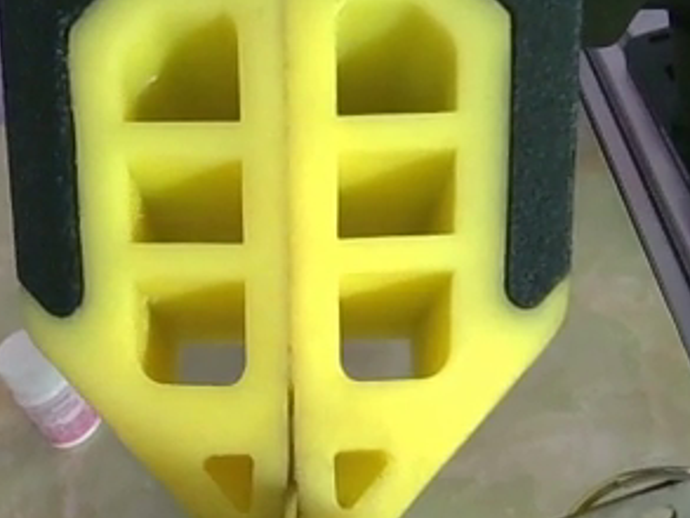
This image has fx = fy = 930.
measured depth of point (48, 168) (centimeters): 8.2
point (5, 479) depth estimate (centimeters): 39.4
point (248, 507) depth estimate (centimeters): 8.7
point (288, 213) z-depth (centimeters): 8.4
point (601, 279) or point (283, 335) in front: point (283, 335)
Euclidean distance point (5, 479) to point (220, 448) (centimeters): 34.8
